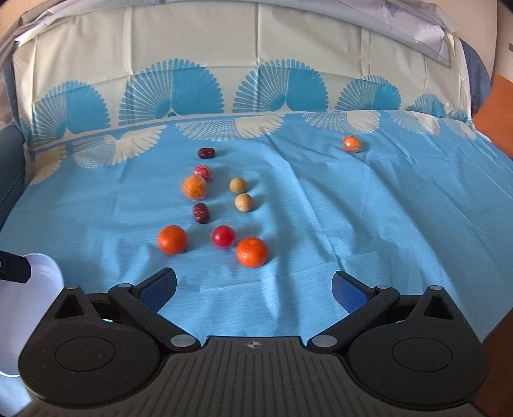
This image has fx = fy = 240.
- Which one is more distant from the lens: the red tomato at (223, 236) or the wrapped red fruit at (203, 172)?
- That would be the wrapped red fruit.
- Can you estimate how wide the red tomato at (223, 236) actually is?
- Something like 29 millimetres.
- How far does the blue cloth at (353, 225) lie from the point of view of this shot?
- Around 317 millimetres.
